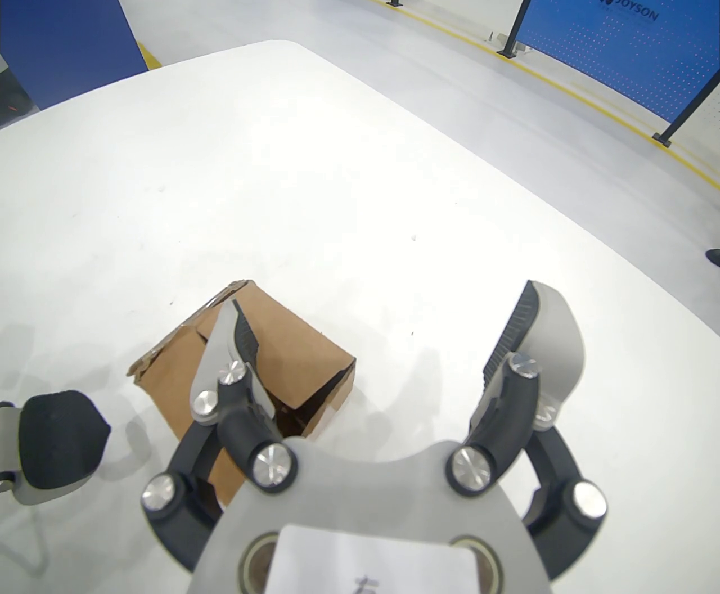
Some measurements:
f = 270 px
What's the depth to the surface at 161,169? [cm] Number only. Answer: 30.1
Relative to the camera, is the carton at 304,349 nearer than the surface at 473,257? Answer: yes
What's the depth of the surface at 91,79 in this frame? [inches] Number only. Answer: 34.8
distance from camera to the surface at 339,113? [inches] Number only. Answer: 15.5
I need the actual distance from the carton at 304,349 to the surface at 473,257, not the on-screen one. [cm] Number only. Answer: 21.9
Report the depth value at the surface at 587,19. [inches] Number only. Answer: 70.1
